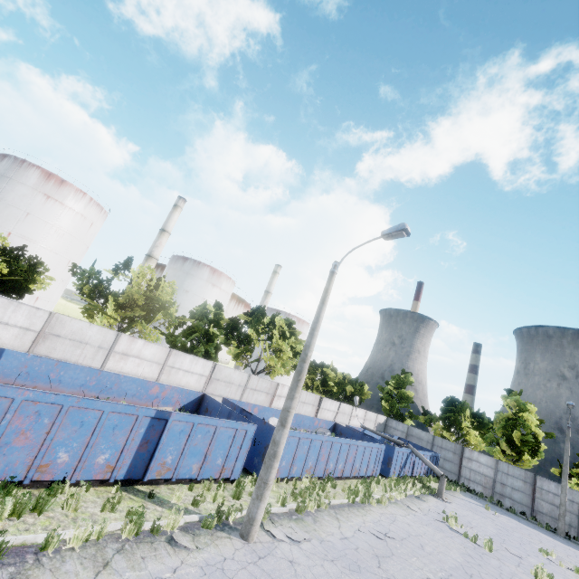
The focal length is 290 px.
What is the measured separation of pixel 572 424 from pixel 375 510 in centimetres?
9734

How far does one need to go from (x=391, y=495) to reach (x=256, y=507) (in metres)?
12.1

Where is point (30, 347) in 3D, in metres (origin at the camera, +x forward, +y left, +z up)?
(12.07, 10.81, -2.43)

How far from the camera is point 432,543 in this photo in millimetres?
12742

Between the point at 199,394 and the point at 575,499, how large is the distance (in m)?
32.4

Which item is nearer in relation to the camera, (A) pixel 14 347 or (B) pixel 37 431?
(B) pixel 37 431

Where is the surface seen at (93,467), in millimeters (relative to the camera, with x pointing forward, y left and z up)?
(7957, 5383, -4886)

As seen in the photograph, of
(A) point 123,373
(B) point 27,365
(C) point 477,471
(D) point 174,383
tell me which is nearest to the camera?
(B) point 27,365

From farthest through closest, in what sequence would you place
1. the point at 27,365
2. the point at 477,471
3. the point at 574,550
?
the point at 477,471 > the point at 574,550 > the point at 27,365

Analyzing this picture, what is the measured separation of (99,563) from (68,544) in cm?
81

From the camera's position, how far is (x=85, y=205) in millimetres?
38188

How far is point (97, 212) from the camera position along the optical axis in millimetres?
40188

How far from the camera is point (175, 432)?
955cm

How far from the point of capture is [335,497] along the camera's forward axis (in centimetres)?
1370

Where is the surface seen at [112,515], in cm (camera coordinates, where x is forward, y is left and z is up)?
(728, 445, -568)

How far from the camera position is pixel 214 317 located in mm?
23812

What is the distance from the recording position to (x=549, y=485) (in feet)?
83.4

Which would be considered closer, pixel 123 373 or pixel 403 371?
pixel 123 373

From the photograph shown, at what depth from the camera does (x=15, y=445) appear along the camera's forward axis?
22.3ft

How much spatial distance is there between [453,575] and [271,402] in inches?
540

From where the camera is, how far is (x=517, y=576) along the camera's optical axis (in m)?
12.4

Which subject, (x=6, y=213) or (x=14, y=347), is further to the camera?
(x=6, y=213)

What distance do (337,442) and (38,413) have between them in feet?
45.9
